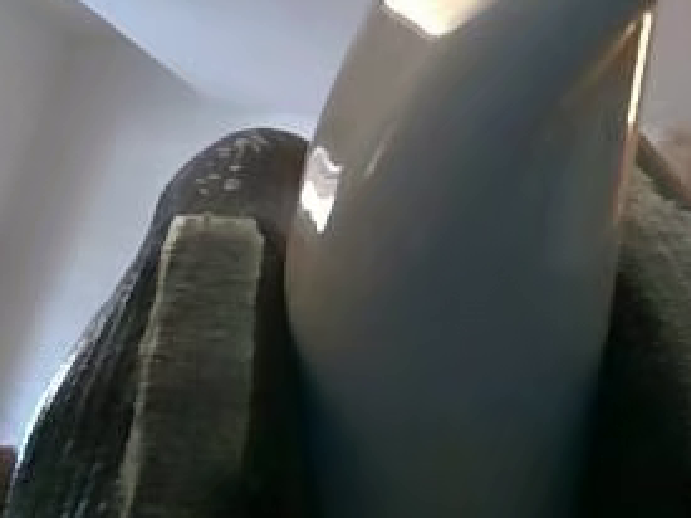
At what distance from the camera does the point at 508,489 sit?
0.068 metres

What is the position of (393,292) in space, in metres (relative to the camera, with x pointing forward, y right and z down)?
(0.061, 0.003, 0.002)

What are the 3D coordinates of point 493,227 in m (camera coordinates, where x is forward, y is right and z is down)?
(0.058, 0.008, -0.002)

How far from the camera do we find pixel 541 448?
6.7cm

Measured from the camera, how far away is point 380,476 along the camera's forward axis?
68mm

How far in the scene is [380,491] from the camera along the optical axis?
0.068m

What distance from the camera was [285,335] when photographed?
0.067 metres

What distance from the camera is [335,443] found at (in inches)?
2.66

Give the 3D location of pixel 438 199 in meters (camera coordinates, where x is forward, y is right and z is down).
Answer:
(0.058, 0.005, -0.003)

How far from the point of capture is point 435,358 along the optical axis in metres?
0.063

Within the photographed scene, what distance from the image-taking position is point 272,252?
0.069 m

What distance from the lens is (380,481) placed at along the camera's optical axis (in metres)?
0.068
